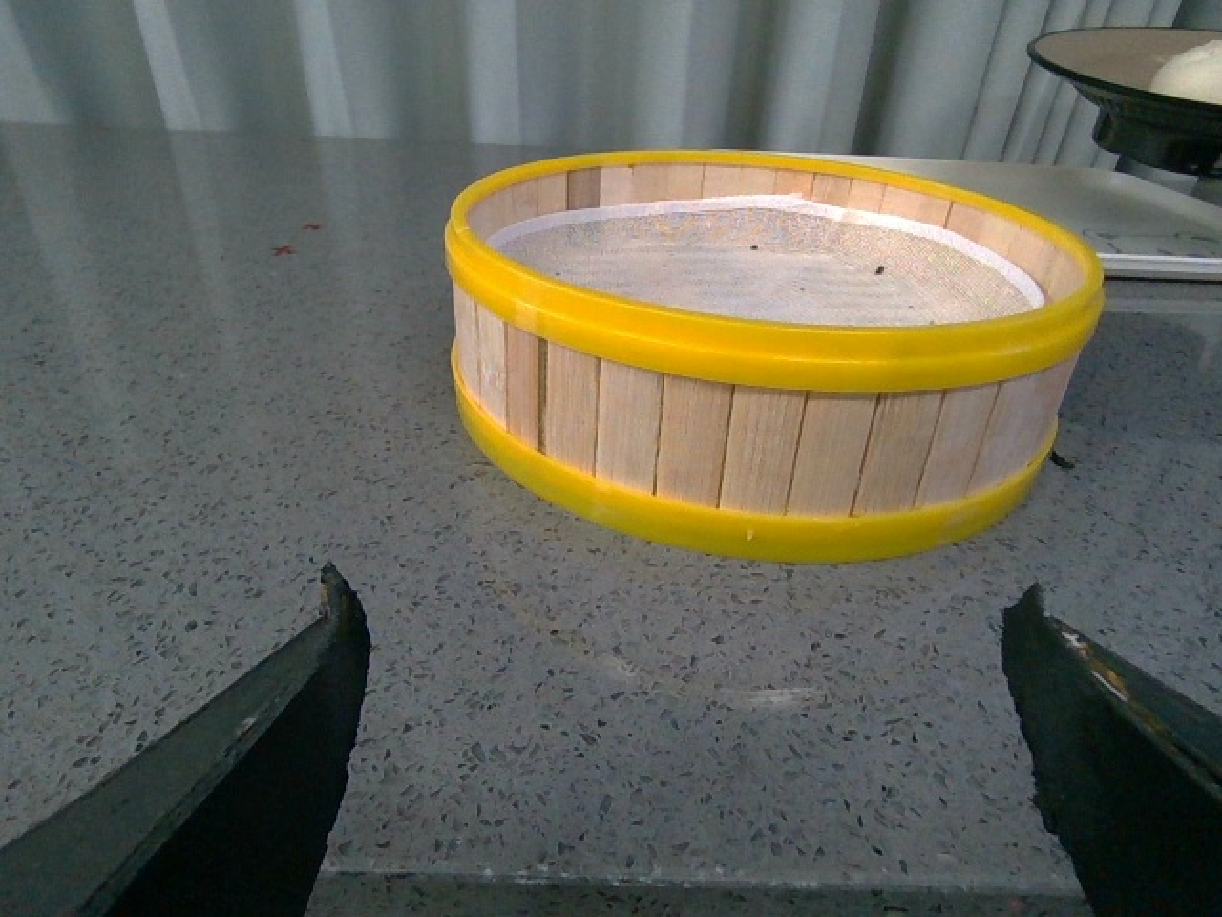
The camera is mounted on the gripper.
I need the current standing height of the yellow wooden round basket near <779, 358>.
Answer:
It's 6.6 centimetres tall.
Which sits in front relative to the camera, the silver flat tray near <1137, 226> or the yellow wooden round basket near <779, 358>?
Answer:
The yellow wooden round basket is closer to the camera.
